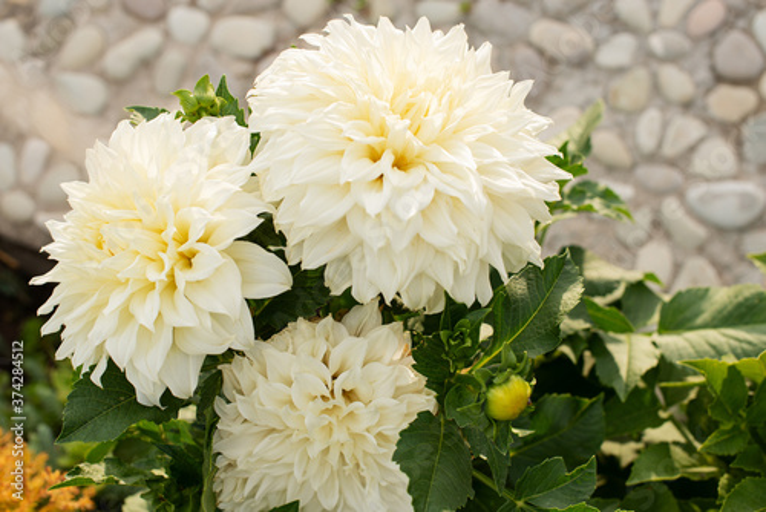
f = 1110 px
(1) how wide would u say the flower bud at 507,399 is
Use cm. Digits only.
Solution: 3.2
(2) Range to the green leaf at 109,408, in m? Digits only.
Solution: 0.735
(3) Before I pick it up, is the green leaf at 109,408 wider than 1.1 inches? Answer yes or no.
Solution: Yes
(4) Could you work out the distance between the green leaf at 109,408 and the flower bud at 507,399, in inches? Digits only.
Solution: 10.4
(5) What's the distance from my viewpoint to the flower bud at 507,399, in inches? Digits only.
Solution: 27.0
